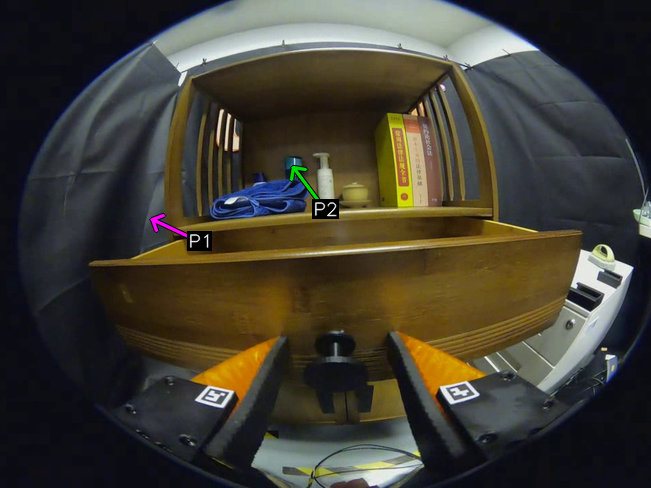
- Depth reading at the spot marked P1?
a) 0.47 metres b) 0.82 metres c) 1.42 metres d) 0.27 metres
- b) 0.82 metres
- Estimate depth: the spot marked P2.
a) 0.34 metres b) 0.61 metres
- b) 0.61 metres
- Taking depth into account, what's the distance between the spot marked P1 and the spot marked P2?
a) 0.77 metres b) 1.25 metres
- a) 0.77 metres
